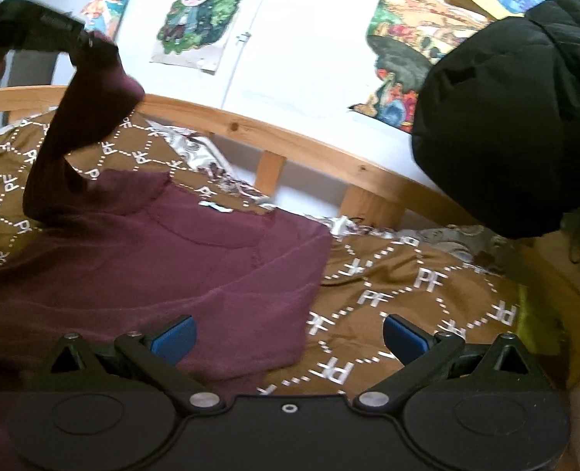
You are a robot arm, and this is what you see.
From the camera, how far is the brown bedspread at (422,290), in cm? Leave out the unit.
31.0
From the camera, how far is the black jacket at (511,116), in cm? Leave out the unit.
20.0
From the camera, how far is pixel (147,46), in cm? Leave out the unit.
65.6
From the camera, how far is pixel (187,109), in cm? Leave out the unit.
61.1
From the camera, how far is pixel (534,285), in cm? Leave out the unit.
29.2
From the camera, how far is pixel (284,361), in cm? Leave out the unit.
24.8
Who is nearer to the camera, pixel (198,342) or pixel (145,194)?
pixel (198,342)
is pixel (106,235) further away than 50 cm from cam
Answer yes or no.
No
